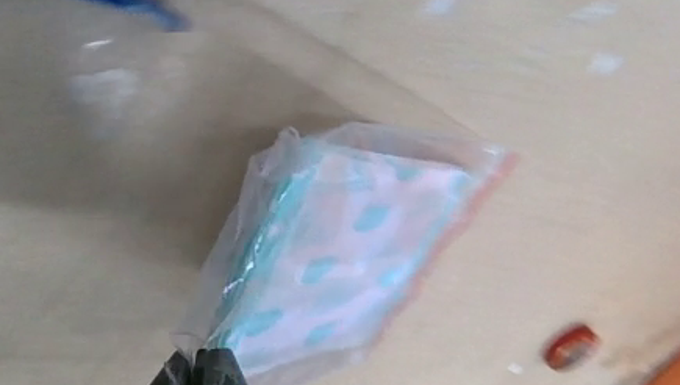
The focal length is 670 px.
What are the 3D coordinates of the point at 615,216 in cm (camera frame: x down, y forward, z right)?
(1.0, 27.7, 10.5)

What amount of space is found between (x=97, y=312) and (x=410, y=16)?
0.111 metres

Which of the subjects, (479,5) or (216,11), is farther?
(479,5)

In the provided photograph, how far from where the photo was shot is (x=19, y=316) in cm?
16.3

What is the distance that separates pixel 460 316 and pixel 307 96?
0.450 feet

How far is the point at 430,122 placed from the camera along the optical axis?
0.634 feet

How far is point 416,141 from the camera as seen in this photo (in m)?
0.195

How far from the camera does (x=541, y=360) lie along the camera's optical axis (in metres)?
0.335

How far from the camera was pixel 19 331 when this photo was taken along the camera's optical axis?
166mm

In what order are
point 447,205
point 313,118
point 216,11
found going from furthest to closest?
point 447,205, point 313,118, point 216,11

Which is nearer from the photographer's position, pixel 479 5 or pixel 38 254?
pixel 38 254

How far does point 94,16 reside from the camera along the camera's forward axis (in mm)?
128

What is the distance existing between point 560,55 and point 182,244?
4.65 inches

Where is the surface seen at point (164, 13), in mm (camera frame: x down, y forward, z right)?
(-36, 135, -36)

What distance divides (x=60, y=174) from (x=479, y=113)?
0.117m

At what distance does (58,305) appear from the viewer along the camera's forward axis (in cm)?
16.7

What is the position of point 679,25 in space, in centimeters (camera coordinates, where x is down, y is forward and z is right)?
(-4.9, 22.1, 10.0)

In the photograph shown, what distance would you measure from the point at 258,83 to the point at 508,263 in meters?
0.142

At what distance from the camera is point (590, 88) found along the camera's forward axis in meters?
0.218

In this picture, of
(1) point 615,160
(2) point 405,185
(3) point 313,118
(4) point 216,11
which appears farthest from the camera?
(1) point 615,160

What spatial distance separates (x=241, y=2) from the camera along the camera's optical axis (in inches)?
5.62

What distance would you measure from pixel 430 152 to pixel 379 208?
0.078 feet

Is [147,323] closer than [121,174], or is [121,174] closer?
[121,174]
